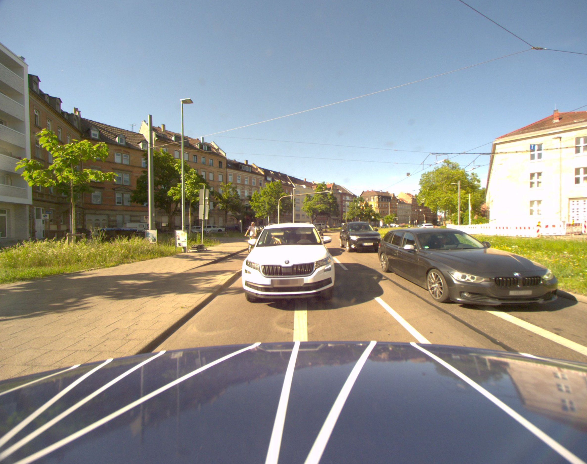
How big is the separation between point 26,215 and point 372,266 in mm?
34751

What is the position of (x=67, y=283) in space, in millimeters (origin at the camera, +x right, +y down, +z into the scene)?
(-6231, 1416, 6369)

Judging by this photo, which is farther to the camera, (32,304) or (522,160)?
(522,160)

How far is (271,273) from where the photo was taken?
3.99 metres

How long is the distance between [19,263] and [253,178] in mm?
57510

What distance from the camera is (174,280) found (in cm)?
700

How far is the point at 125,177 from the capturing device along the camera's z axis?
40.5 metres

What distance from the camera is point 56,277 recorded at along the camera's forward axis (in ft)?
22.4

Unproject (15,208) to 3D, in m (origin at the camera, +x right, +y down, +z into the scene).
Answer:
(-28.67, -2.46, 23.87)

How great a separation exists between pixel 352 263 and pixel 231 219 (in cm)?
5419

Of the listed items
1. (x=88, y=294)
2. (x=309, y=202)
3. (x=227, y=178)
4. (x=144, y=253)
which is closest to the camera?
(x=88, y=294)

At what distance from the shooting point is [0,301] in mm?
4817

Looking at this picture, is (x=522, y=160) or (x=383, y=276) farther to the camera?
(x=522, y=160)

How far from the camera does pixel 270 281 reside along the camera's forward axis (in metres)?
3.81

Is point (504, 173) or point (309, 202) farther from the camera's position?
point (309, 202)

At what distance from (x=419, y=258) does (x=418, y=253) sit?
95 cm

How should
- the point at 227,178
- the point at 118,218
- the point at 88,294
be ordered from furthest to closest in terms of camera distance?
the point at 227,178 → the point at 118,218 → the point at 88,294

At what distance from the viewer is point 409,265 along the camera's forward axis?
17.0ft

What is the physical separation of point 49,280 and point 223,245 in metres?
12.1

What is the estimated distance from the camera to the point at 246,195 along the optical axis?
202 feet

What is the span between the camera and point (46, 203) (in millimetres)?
27027

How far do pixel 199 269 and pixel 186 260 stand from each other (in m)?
2.36

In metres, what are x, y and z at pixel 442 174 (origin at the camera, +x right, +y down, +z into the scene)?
(36.58, -13.91, 53.67)
